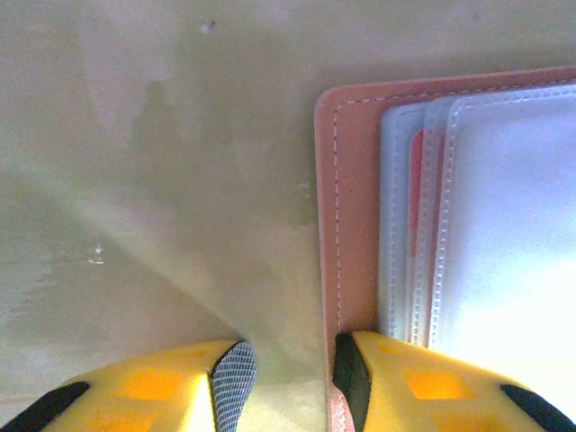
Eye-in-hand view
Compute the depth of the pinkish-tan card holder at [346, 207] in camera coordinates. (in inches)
2.8 inches
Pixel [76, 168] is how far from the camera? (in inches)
2.5 inches
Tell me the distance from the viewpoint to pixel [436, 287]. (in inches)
3.3 inches
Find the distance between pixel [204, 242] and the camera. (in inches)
2.8 inches
